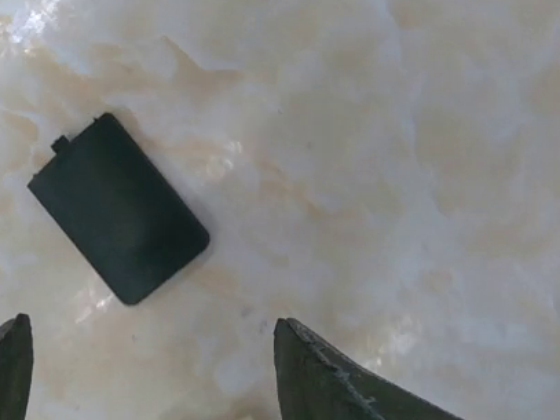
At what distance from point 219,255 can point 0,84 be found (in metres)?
0.10

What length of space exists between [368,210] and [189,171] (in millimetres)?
59

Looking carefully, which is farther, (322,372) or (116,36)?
(116,36)

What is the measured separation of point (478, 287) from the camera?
19.8 cm

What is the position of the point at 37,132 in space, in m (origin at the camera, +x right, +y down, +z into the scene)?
(-0.083, -0.027, 0.196)

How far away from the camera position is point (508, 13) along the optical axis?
0.19 m

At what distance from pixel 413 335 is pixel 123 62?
0.13 meters

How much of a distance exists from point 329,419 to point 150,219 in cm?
11.0

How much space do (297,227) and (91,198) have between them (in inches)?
2.72

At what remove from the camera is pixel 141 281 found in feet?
0.64

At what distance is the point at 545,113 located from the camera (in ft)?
0.63

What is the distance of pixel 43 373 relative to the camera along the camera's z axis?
20.5 centimetres

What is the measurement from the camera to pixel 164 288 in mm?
200

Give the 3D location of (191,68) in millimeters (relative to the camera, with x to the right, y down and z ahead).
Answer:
(-29, -46, 193)

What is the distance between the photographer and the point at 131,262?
0.642 feet

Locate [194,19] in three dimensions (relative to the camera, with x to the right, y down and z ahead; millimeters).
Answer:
(-28, -60, 192)

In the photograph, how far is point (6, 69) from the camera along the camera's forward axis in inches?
7.66

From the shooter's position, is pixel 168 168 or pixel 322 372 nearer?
pixel 322 372

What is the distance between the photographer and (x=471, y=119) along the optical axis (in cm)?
19.4

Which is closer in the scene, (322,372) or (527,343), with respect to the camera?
(322,372)
